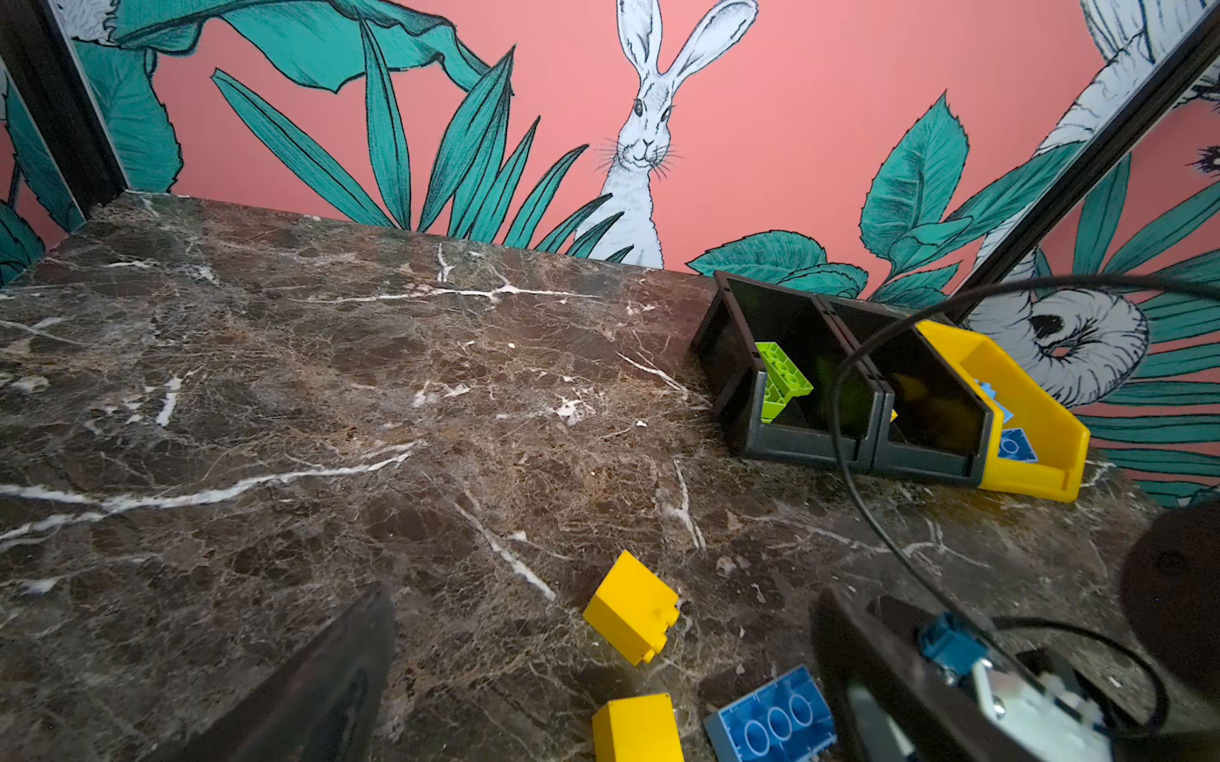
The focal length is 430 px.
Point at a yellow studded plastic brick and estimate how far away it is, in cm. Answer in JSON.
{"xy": [633, 607], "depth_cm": 23.2}
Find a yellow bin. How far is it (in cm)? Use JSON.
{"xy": [1057, 435], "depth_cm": 42.9}
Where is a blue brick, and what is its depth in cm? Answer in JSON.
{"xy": [777, 726], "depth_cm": 22.5}
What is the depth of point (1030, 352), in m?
0.698
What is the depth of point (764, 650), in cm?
26.6
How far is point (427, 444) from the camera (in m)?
0.304
